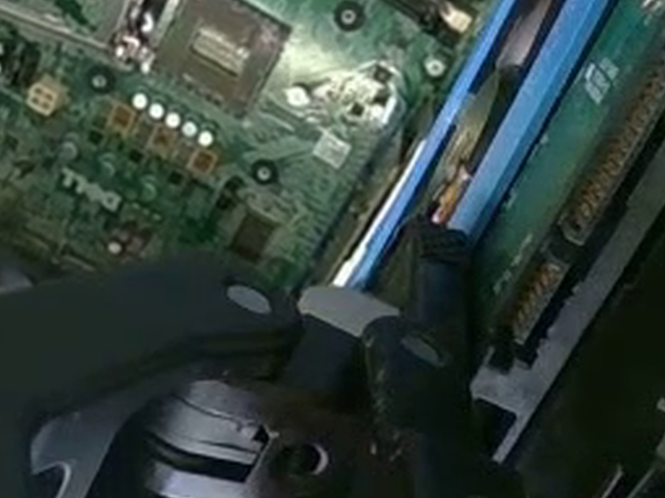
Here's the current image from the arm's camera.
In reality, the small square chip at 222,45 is 42 mm wide.
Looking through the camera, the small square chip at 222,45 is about 407 mm away.
